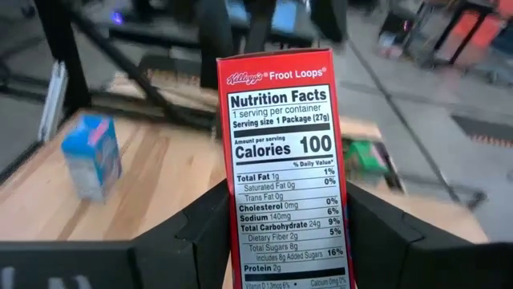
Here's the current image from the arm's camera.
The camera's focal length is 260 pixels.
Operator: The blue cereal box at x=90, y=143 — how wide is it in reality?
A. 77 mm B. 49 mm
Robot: A
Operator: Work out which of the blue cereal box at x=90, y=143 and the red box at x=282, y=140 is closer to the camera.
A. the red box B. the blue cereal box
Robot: A
